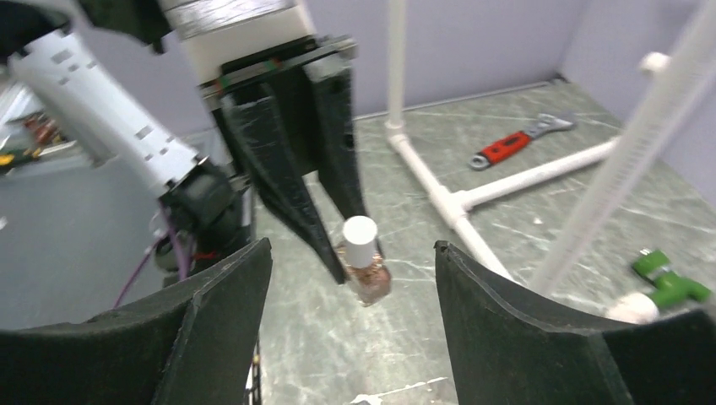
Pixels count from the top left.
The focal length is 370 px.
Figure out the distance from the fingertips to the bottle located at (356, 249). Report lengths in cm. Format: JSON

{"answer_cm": 2.4}

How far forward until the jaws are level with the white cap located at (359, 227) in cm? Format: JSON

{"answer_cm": 2.1}

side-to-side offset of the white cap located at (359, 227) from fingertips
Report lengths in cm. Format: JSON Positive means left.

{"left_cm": -0.3}

